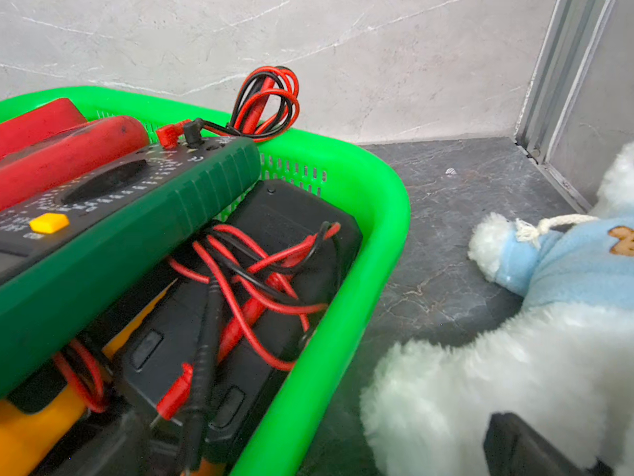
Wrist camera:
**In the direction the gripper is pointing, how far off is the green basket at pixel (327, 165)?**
Close to 16 centimetres.

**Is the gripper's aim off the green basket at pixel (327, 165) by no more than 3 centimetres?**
yes

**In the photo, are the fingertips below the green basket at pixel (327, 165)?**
Yes.

